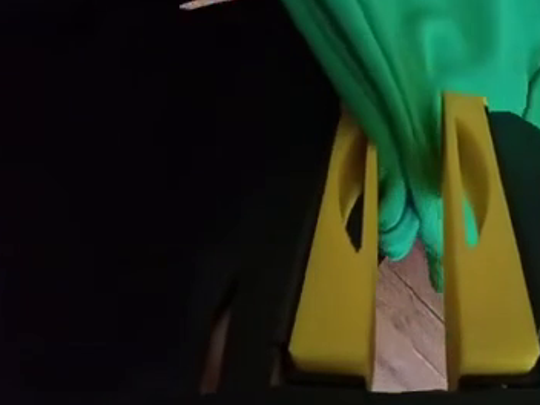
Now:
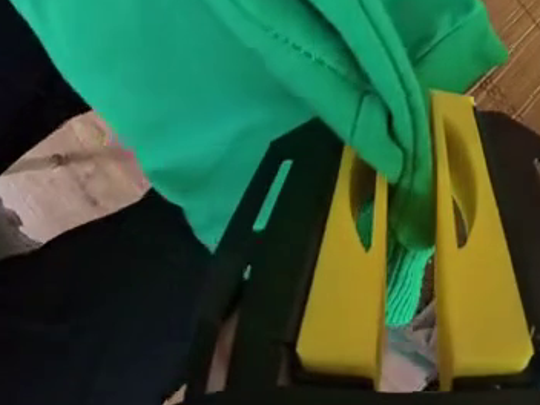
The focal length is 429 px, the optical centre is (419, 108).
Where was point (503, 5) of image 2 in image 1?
out of view
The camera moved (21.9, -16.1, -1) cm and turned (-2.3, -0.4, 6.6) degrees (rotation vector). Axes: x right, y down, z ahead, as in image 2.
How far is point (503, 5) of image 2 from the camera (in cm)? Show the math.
In image 1: out of view, so can't triangulate
Depth by eye ≈ 39.8 cm
